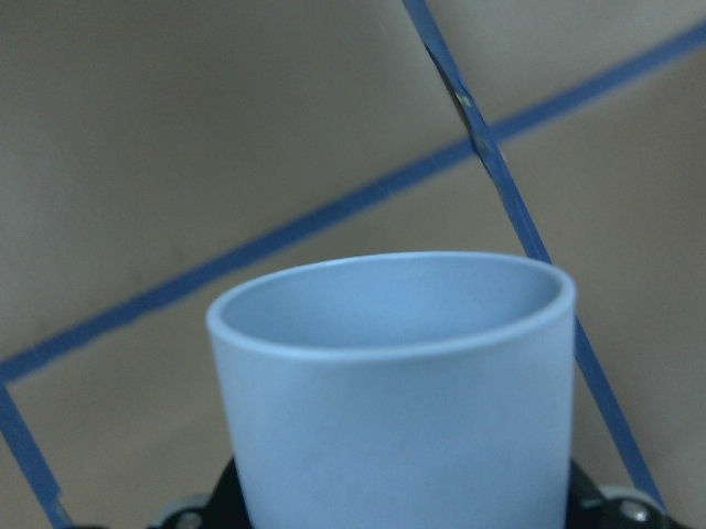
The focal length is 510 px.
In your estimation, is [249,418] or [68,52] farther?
[68,52]

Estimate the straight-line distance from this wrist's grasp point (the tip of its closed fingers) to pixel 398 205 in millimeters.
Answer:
117

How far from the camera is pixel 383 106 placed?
240 millimetres

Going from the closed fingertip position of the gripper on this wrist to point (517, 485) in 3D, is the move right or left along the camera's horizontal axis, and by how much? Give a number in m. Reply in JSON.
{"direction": "right", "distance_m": 0.021}

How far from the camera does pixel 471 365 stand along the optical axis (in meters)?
0.10

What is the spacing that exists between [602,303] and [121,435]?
0.764 ft

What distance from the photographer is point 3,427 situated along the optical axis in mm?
210

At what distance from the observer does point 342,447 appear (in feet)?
0.32

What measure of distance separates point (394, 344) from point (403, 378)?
6.3 centimetres

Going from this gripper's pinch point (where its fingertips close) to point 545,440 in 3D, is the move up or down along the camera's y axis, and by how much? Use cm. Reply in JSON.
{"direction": "up", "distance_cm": 2.0}

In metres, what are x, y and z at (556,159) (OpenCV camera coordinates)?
(0.100, -0.053, 0.254)

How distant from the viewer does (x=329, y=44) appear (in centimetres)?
23.6

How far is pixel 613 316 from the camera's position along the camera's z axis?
0.26 m

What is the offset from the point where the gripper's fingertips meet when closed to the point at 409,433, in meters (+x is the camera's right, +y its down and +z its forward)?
(-0.002, -0.026, -0.065)

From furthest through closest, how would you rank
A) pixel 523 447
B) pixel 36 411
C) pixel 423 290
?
1. pixel 36 411
2. pixel 423 290
3. pixel 523 447

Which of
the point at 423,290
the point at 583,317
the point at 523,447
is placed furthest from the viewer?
the point at 583,317

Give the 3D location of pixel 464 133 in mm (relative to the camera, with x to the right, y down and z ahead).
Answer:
(53, -64, 246)

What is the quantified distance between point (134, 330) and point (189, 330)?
0.02 meters

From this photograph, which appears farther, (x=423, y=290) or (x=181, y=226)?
(x=181, y=226)

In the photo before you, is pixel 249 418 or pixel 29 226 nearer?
pixel 249 418

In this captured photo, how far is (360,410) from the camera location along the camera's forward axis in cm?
9.6

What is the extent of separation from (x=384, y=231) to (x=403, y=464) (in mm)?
151

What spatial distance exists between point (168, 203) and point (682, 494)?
0.29 m

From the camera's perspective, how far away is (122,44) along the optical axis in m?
0.22

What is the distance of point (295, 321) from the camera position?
15.5 cm

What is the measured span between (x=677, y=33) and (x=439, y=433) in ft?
0.91

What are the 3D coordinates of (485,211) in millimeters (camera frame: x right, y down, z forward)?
(63, -27, 247)
